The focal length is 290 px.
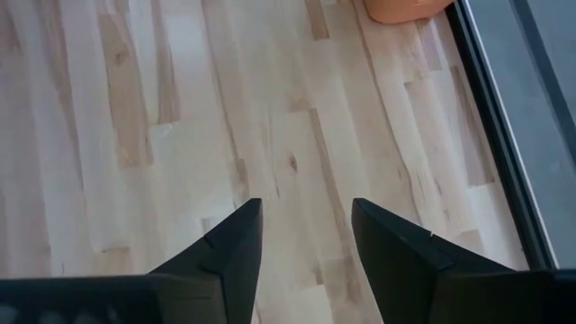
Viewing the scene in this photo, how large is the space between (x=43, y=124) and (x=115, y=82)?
3.98 inches

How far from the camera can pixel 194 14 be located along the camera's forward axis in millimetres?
406

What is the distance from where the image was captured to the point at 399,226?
3.19 inches

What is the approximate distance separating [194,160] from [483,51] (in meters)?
0.43

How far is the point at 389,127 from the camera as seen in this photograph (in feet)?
1.32

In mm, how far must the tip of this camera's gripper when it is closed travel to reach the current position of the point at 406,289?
44

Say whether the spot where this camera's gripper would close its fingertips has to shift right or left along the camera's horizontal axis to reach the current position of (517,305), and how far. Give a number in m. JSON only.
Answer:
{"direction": "right", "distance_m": 0.023}

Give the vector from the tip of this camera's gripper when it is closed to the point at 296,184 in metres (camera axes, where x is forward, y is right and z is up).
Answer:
(0.271, 0.003, -0.010)

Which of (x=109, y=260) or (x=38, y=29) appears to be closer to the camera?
(x=109, y=260)

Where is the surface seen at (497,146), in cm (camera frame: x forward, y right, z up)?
(40.4, 29.4, 2.2)

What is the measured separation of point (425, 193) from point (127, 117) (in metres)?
0.40

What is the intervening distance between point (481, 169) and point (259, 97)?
323 millimetres

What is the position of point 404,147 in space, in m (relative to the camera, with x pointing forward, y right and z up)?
(0.400, 0.162, 0.020)

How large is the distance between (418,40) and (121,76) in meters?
0.42

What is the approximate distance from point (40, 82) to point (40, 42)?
0.06 meters

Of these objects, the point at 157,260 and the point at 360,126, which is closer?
the point at 157,260

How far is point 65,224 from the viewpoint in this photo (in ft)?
1.14

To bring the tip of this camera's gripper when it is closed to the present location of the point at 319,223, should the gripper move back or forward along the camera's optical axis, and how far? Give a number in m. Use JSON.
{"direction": "forward", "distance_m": 0.265}

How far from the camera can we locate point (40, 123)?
1.196ft

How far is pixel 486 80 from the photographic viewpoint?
409 mm

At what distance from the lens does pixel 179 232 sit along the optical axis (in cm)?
35.8

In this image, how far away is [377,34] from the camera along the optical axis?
0.42 metres

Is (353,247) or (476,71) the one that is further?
(476,71)

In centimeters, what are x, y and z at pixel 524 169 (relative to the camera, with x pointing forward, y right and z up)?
(39.6, 32.6, -1.1)

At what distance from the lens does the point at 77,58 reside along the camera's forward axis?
382 mm
